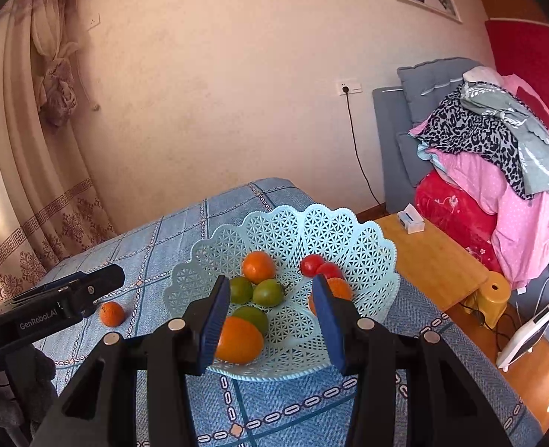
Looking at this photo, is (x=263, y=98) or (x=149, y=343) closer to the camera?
(x=149, y=343)

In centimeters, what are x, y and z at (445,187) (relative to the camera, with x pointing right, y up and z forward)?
(91.4, 18.7, 96.3)

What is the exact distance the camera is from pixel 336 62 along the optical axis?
105.8 cm

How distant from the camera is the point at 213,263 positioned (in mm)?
263

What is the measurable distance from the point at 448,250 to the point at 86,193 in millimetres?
1744

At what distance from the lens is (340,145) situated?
1.285 meters

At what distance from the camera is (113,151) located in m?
0.945

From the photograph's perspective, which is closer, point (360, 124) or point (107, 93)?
point (107, 93)

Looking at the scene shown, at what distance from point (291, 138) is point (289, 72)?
14.85 inches

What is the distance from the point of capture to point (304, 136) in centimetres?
120.7

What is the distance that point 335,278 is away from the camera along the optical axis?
19.2cm

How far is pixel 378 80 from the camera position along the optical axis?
45.34 inches

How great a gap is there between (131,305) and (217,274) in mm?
163

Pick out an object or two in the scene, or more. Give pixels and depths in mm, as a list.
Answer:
- larger orange (238, 339): 143 mm
- basket (367, 244): 218 mm
- low wooden table (434, 259): 742 mm

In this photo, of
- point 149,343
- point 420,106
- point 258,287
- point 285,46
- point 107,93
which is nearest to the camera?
point 149,343

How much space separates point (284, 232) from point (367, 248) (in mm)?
112

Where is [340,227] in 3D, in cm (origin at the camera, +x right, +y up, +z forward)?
(7.5, -0.5, 25.5)

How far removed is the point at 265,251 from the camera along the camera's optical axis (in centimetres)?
28.8
